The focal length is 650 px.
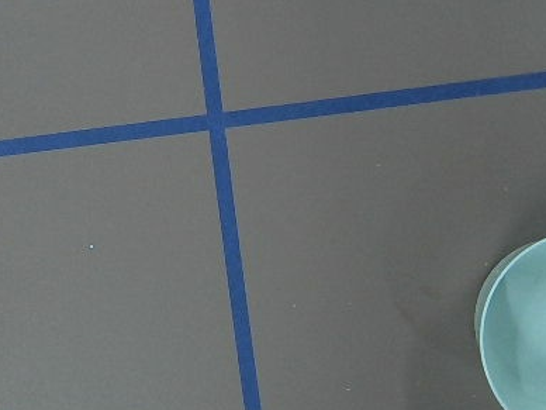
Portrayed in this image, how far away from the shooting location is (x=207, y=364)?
1.350 feet

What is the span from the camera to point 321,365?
0.41 metres

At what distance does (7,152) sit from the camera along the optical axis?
0.40 meters

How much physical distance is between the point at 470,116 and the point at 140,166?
206mm

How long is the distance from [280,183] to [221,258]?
5.9 cm

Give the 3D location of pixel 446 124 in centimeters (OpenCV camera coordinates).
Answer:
(10.6, -4.9, 40.3)

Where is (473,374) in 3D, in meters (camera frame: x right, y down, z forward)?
(0.122, 0.103, 0.415)

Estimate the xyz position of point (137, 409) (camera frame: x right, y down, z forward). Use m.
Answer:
(-0.085, 0.127, 0.413)

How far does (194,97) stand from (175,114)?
0.053 ft

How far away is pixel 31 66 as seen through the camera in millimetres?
397

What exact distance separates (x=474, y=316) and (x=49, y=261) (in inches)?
10.26

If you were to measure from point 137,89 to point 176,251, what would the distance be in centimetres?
10.4

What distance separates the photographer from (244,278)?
40.8cm

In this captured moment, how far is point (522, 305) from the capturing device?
40.9 centimetres

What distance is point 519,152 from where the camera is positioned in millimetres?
405

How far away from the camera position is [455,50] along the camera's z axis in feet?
1.31

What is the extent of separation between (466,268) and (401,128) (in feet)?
0.31

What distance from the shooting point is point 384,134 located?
1.322ft
